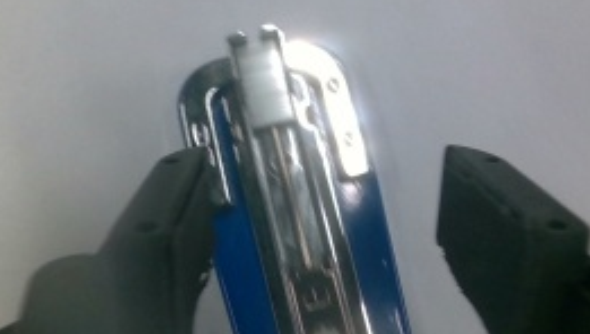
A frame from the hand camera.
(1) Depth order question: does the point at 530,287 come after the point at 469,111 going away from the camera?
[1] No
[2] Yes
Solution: 1
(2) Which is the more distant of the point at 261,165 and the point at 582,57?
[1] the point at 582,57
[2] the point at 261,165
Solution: 1
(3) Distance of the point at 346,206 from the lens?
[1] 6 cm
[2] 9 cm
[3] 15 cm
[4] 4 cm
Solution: 3
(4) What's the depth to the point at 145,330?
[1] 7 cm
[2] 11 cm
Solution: 1
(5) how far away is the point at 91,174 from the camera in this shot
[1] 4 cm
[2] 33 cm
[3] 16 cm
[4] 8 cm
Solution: 3
